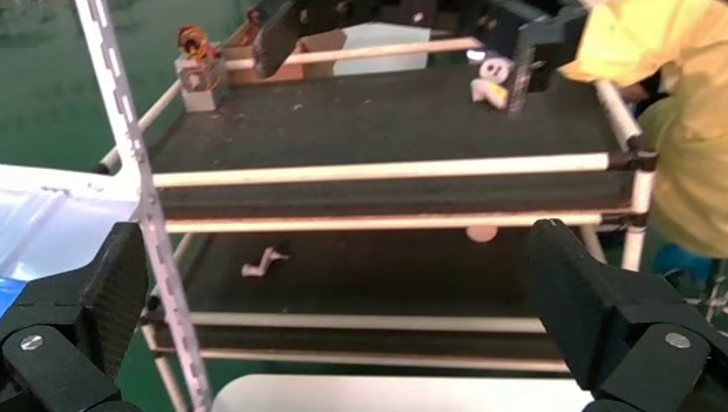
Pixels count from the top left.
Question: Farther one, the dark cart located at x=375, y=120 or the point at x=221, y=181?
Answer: dark cart located at x=375, y=120

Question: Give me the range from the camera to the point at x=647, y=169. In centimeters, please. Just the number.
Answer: 107.8

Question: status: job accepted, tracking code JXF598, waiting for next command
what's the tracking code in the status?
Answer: the tracking code is JXF598.

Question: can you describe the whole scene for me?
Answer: a rack with dark shelves and pale pipe rails stands on a green floor, with a few small items on its shelves. black gripper fingers show at the left and right edges, and someone in yellow clothing is at the right. there's also a perforated metal post on the left.

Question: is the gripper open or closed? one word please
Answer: open

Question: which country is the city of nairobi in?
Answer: nairobi is in kenya.

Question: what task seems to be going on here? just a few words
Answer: reaching toward a shelf rack

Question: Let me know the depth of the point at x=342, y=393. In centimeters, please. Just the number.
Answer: 76.3

